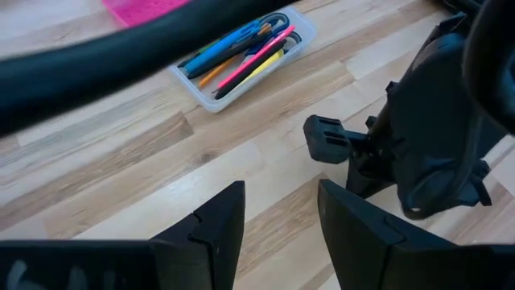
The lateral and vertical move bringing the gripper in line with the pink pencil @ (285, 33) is three centimetres right and eight centimetres up.
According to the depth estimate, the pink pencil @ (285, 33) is forty centimetres from the camera.
